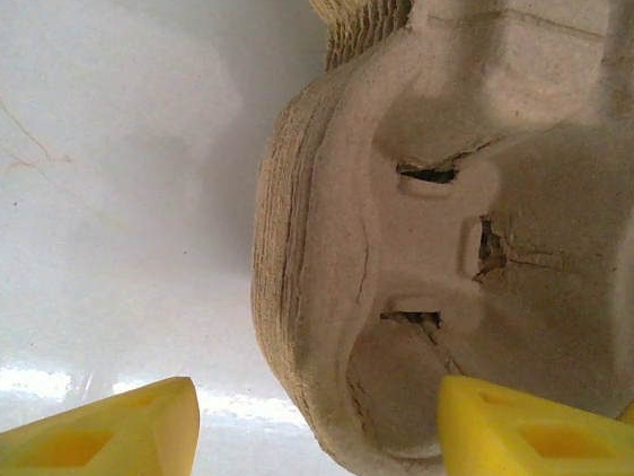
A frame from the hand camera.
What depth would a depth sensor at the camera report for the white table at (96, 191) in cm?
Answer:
14.4 cm.
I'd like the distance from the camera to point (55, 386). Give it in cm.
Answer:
14.9 cm.
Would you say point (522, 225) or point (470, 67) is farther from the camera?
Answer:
Point (522, 225).
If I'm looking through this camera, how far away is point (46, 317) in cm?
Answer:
14.5 cm.
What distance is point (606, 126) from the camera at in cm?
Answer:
12.5 cm.
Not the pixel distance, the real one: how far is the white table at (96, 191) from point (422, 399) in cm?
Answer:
11.9 cm.
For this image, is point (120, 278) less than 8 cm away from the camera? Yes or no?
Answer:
No.
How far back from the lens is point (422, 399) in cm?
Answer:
11.4 cm.
